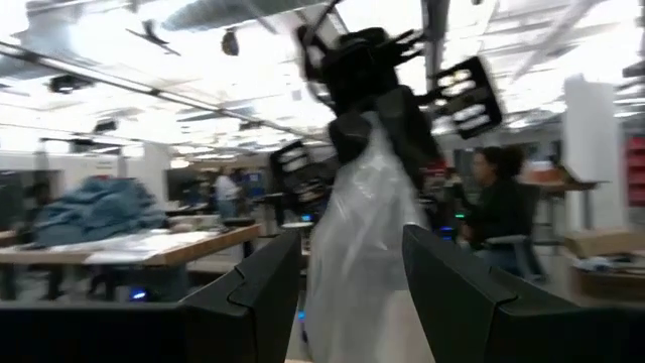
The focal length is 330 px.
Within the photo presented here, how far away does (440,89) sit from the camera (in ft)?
0.839

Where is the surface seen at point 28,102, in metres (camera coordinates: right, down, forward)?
(-3.867, -1.071, 4.217)

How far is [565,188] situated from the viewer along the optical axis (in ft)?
12.145

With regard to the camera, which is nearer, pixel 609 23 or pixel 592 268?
pixel 592 268

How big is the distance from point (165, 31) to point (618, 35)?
535.4 centimetres

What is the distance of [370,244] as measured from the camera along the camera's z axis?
16.1 cm

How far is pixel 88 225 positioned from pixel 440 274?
2093 mm

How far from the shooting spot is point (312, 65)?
11.47 inches

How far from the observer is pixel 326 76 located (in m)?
0.272

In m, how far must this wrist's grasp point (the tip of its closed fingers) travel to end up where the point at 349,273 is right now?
0.056

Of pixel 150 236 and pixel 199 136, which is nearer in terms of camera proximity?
pixel 150 236

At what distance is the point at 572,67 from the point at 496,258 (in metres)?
3.562

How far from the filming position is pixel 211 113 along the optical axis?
5268 mm

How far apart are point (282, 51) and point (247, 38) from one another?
51.8 cm

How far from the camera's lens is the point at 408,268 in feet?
0.321

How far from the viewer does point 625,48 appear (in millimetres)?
4055

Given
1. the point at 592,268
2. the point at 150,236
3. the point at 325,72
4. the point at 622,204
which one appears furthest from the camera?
the point at 622,204

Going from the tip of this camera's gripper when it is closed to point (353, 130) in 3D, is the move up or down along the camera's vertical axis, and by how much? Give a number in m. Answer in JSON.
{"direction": "up", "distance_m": 0.055}

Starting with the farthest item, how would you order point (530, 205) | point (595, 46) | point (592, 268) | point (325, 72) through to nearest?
point (595, 46)
point (592, 268)
point (530, 205)
point (325, 72)

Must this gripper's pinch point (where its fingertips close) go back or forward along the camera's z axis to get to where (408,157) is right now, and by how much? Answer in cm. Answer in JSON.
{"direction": "forward", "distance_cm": 10.8}

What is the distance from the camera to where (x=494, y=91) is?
24.1cm

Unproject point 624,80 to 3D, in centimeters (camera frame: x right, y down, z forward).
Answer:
(376.4, -130.8, 405.7)

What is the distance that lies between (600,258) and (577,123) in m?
1.702

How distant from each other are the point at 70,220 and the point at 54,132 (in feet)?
11.909

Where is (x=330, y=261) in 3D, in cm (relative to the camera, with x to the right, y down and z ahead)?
(0.3, 3.9, 16.3)

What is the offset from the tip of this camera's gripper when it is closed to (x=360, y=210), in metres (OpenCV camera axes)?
(0.008, -0.006, 0.061)

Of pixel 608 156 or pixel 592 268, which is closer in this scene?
pixel 592 268
